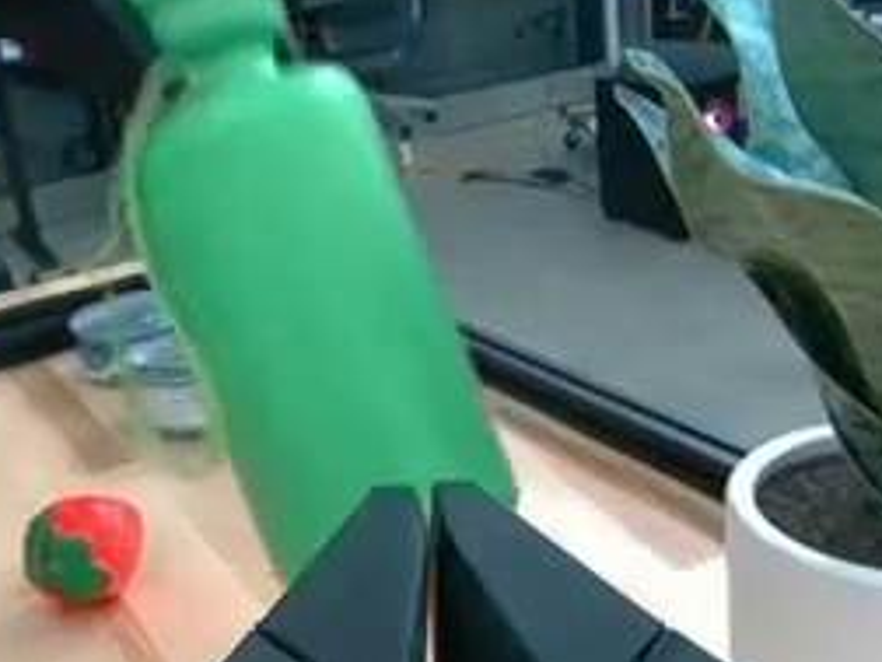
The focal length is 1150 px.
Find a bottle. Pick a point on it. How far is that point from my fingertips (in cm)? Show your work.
Where the fingertips would meet: at (449, 548), depth: about 10.9 cm
Bottle: at (288, 306), depth: about 29.3 cm
Ahead = object depth - fingertip depth = 29.3 - 10.9 = 18.4 cm
Right of the fingertips: about -2.3 cm
Down from the fingertips: about -3.1 cm
Straight-line distance = sqrt(ahead^2 + right^2 + down^2) = sqrt(18.4^2 + (-2.3)^2 + (-3.1)^2) = 18.8 cm
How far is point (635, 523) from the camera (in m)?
0.464
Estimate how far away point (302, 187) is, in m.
0.290
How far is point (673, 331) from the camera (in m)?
2.980
